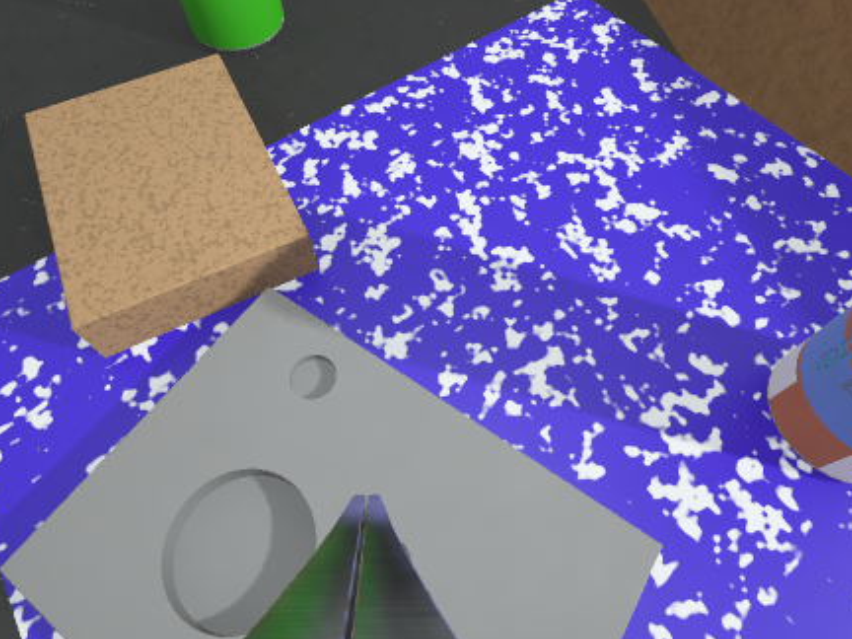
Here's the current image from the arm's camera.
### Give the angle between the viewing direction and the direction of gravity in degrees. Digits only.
27

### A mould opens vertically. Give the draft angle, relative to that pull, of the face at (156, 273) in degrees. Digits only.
90

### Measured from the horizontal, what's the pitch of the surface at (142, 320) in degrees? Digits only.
90

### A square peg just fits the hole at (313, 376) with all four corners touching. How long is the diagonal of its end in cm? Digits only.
1.8

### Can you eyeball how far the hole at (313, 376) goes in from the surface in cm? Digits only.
0.4

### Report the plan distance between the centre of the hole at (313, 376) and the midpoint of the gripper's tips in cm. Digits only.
6.7

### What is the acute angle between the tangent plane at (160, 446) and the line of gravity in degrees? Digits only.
90

